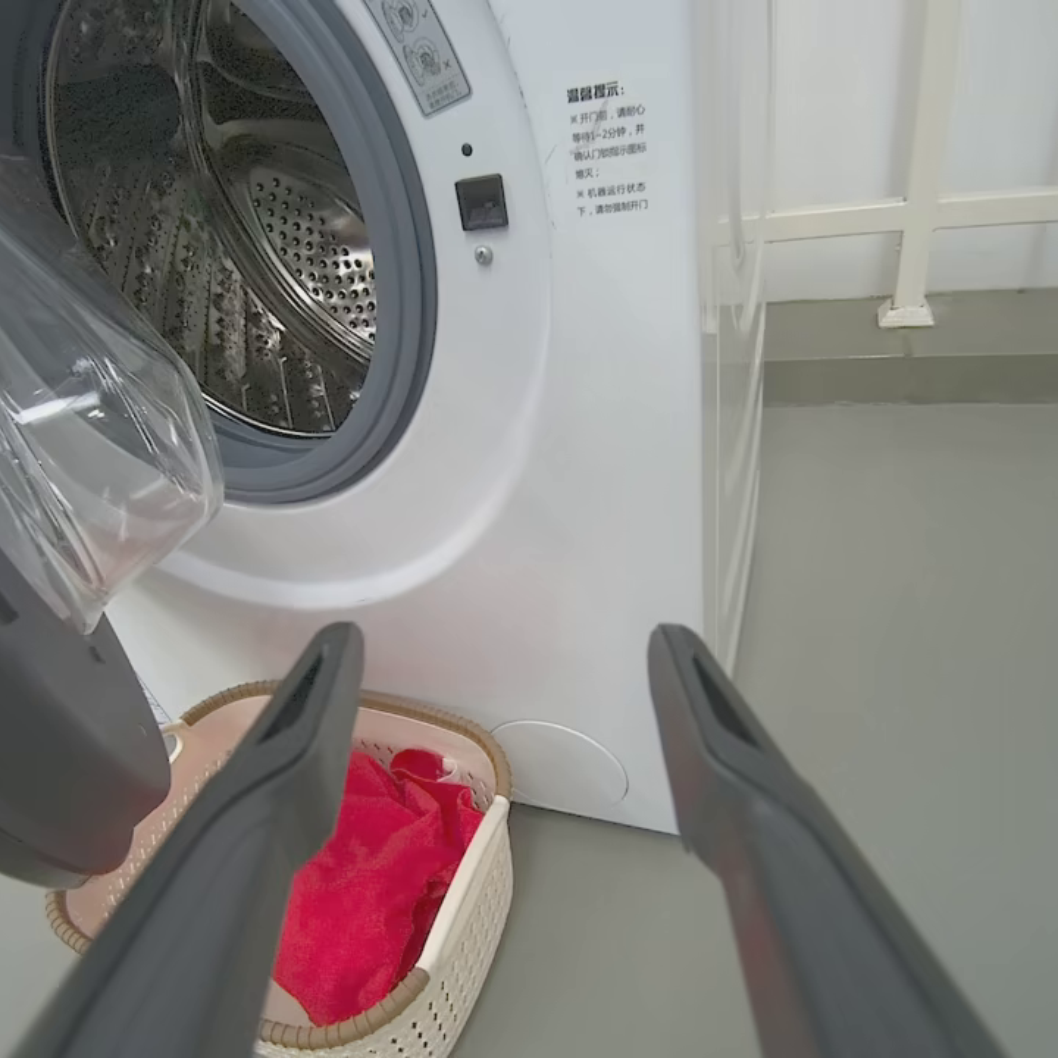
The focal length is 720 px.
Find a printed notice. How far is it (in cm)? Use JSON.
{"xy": [609, 149], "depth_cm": 27.7}
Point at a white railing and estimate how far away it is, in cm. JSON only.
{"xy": [935, 210], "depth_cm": 99.6}
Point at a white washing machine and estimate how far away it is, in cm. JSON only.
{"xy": [485, 398], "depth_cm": 38.4}
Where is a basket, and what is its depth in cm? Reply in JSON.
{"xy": [413, 1023], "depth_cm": 38.0}
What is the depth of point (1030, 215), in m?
0.967
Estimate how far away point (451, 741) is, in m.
0.526
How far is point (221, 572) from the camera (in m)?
0.553
